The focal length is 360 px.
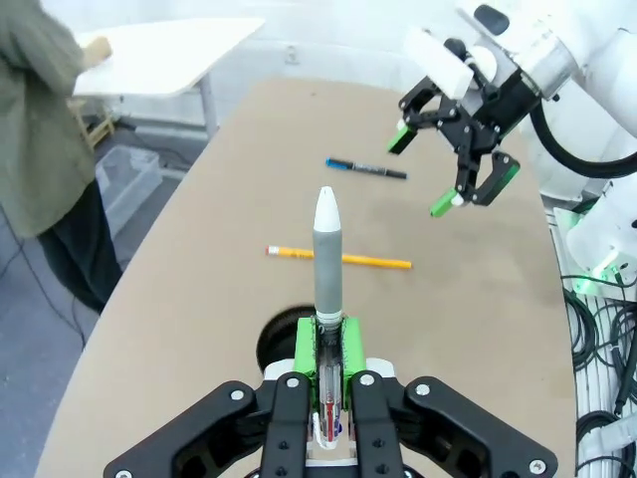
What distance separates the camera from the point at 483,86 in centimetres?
27.0

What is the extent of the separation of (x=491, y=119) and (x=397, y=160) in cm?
28.7

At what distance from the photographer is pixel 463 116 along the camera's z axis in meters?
0.324

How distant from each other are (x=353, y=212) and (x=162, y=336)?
0.990 ft

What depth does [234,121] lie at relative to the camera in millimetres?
647

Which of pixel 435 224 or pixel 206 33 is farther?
pixel 206 33

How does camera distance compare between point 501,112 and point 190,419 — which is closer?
point 190,419

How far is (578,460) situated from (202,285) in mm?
619

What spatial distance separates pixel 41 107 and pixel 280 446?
0.852m

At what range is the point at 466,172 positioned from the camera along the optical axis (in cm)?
32.6

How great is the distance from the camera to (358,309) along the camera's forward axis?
1.354ft

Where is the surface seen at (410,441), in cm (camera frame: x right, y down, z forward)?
(2.9, 6.2, 9.9)

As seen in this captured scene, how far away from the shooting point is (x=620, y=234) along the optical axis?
515 millimetres

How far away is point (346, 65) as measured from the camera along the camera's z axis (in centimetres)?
159.8

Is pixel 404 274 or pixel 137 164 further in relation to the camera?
pixel 137 164

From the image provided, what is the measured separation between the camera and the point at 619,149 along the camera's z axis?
1409 mm

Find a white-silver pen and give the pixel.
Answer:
[327, 250]

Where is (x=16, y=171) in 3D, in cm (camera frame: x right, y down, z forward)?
(-65.8, -15.8, 57.8)
